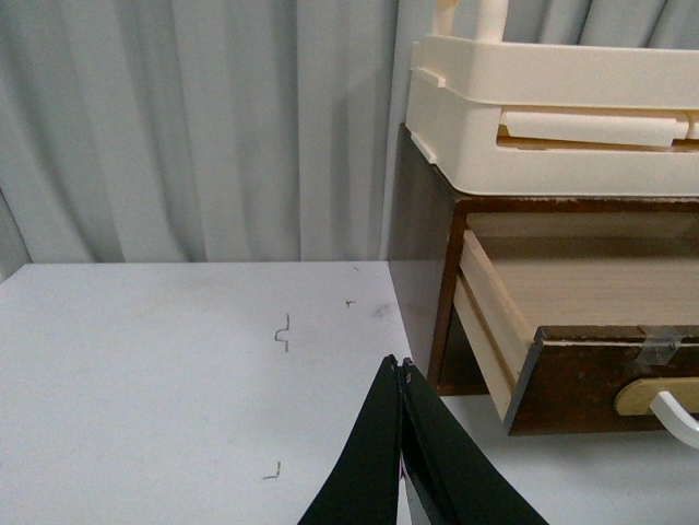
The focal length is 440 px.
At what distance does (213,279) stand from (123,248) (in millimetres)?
140

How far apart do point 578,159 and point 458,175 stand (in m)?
0.09

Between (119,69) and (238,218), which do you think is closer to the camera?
(119,69)

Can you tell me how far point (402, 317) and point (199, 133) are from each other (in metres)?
0.35

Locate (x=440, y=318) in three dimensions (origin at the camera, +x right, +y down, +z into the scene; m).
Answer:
(0.081, 0.044, 0.387)

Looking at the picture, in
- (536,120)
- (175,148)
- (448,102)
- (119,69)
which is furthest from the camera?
(175,148)

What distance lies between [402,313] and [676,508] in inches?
12.43

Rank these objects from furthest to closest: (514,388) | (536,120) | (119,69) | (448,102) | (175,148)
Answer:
(175,148) → (119,69) → (448,102) → (536,120) → (514,388)

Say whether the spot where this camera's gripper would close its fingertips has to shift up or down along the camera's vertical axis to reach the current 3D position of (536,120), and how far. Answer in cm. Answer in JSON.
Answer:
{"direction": "up", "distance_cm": 13.0}

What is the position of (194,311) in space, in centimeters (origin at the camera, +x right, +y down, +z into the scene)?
(-20.1, 5.5, 56.9)

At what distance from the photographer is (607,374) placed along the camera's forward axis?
0.23 metres

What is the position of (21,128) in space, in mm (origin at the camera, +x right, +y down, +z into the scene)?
(-404, -173, 532)

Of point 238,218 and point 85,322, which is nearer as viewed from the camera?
point 85,322

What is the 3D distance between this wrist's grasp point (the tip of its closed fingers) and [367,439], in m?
0.03

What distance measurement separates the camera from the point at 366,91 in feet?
1.80

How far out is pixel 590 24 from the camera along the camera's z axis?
53.4 centimetres

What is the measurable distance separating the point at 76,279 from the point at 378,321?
44.0 centimetres

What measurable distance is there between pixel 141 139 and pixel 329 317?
331 mm

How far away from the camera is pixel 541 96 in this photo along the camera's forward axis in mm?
310

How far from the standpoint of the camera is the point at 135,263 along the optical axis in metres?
0.66

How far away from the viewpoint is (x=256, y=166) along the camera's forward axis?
59.2 cm

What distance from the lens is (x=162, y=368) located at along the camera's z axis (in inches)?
18.90

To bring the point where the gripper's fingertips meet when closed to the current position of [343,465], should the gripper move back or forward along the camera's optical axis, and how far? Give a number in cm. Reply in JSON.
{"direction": "back", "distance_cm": 3.5}

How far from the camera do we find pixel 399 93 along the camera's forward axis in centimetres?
54.2

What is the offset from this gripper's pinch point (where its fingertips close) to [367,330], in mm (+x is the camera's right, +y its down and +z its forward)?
(14, 55, 438)

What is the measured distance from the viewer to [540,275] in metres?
0.41

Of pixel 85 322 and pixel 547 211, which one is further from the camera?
pixel 85 322
